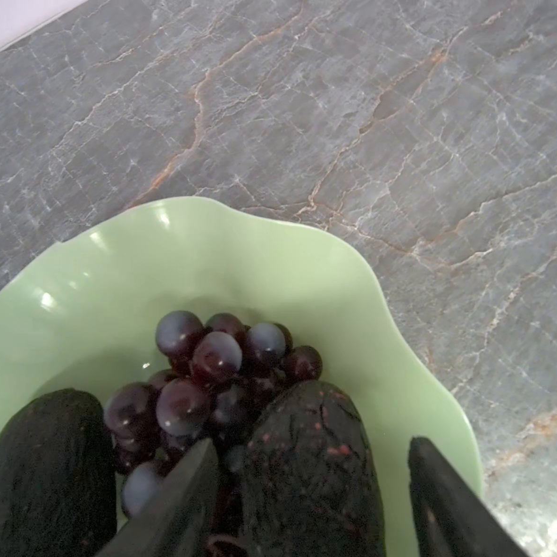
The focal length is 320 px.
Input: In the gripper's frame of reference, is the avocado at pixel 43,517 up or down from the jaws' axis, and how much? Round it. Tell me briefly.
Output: Target offset 4 cm down.
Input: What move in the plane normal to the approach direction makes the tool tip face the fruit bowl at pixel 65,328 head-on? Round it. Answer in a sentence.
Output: That's 11 cm to the left and 0 cm up.
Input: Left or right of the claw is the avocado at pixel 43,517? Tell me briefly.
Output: Looks like left.
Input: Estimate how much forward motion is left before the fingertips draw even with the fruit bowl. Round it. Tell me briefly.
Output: Around 6 cm forward.
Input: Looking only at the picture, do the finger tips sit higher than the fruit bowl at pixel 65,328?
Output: No.
